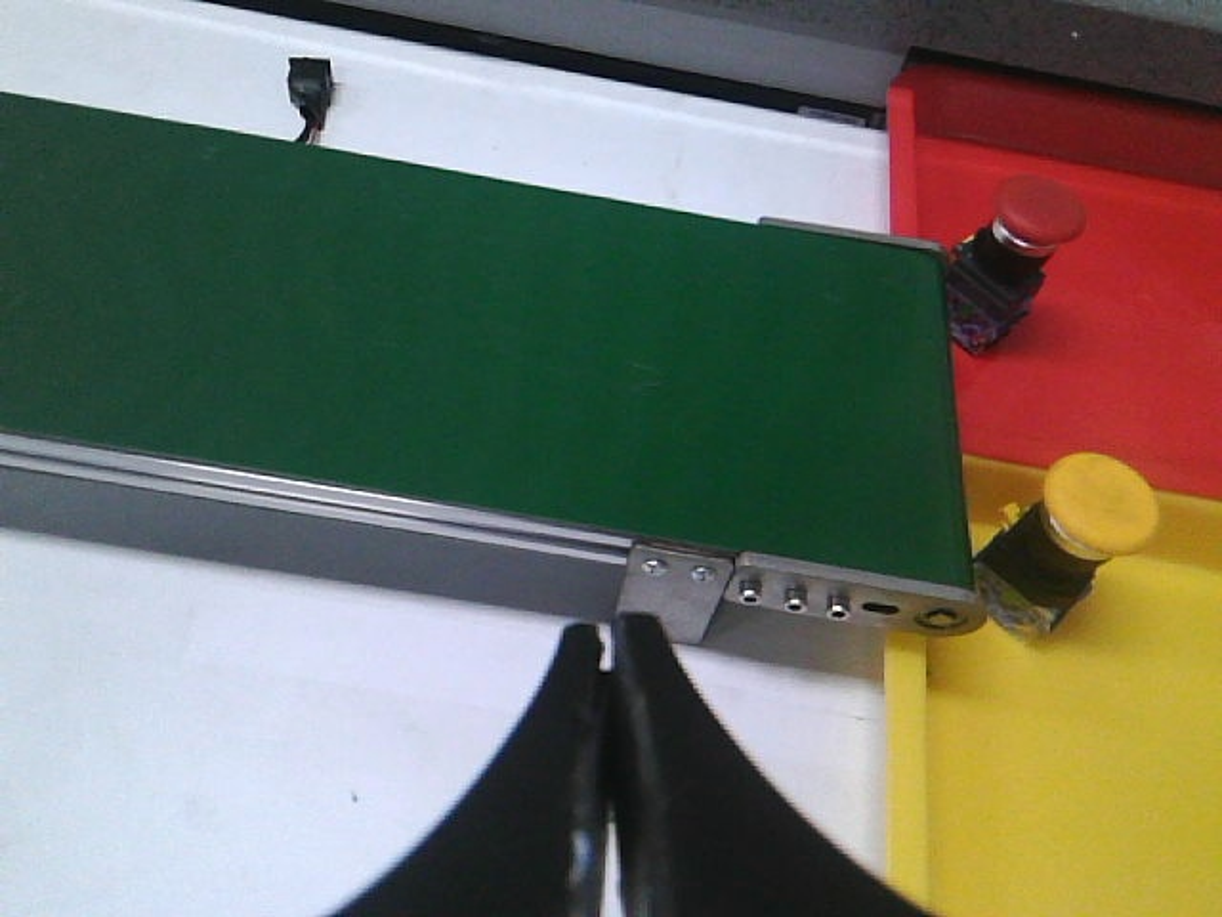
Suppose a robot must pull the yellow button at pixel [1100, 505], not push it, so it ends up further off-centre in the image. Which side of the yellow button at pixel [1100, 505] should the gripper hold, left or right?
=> Right.
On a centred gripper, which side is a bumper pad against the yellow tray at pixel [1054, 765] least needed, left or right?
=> Left.
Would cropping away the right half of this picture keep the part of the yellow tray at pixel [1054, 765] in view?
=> No.
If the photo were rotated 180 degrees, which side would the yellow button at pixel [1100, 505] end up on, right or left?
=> Left.
